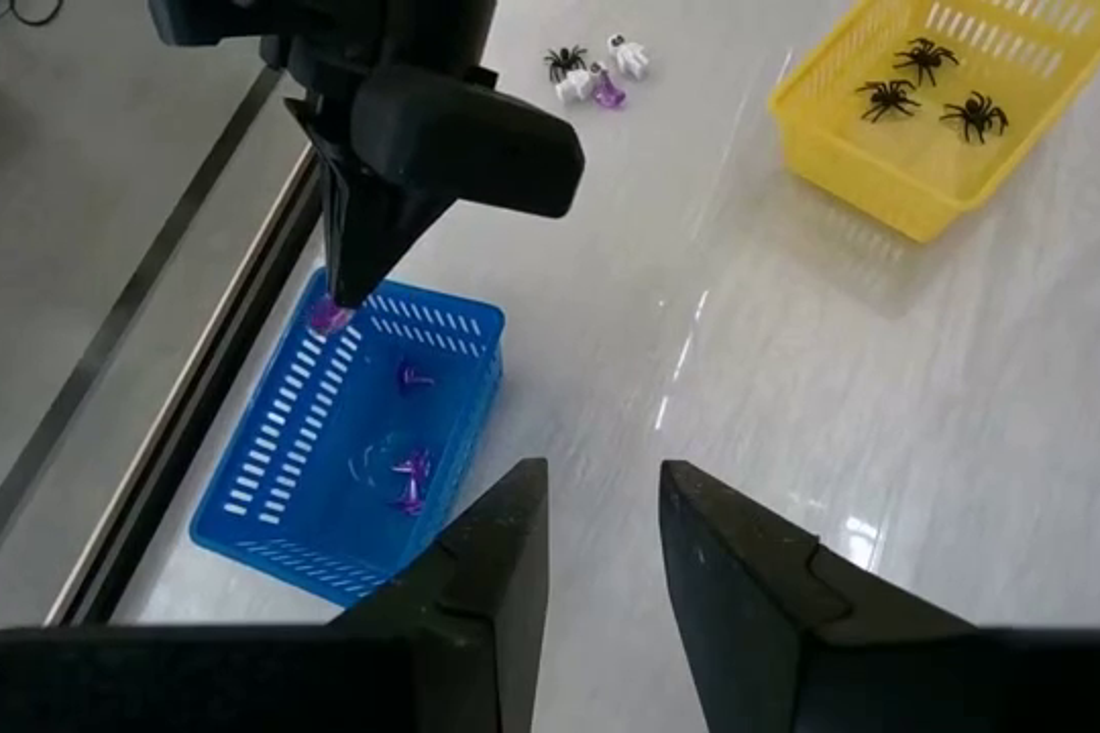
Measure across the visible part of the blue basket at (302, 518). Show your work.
Physical span ≈ 15.1 cm
Opposite edges: (291, 584), (417, 290)
Span in pixels = sqrt((417 - 291)^2 + (584 - 290)^2) = 320 px
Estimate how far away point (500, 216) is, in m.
0.41
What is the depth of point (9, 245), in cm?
172.4
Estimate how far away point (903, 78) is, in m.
0.38
